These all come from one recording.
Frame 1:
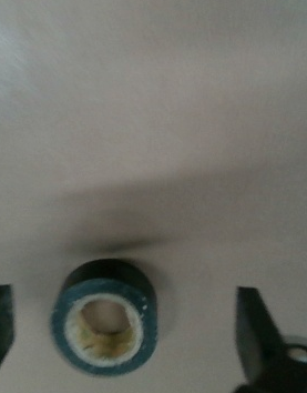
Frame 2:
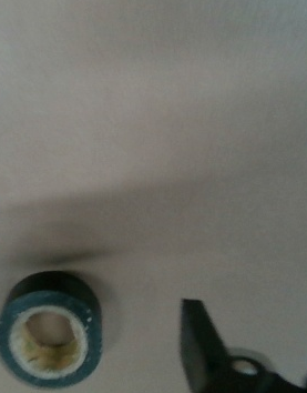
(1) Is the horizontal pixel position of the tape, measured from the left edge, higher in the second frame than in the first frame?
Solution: no
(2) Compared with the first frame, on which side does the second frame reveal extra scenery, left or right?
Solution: right
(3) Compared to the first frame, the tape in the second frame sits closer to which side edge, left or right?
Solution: left
